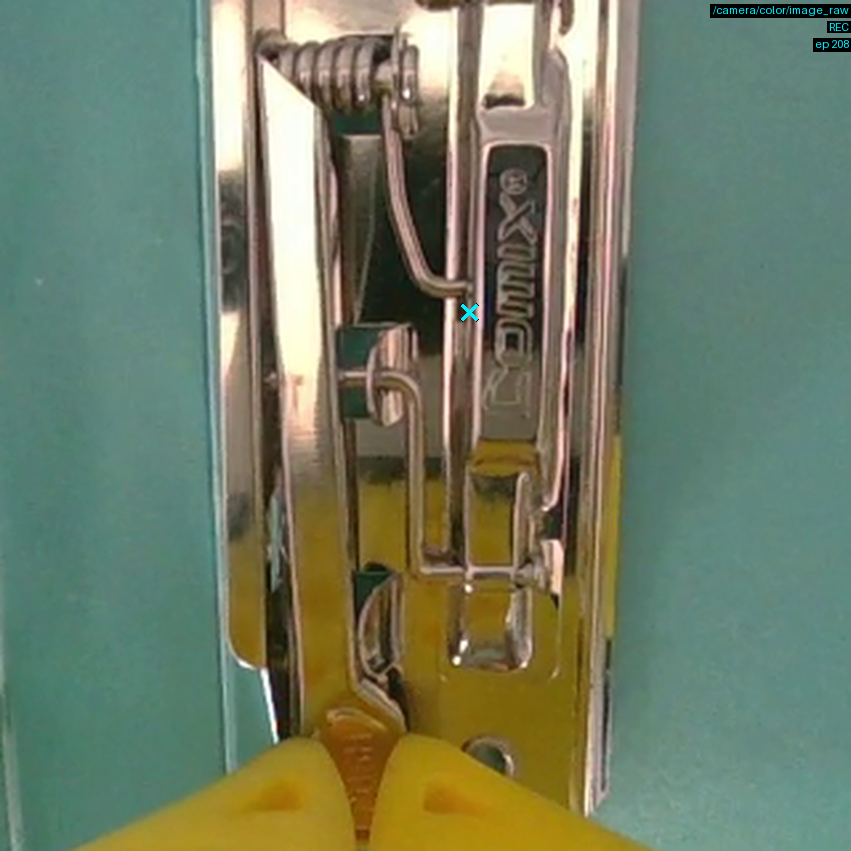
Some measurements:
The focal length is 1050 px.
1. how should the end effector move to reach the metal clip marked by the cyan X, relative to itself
0.8 centimetres to the right; 4.3 centimetres up; 1.2 centimetres forward
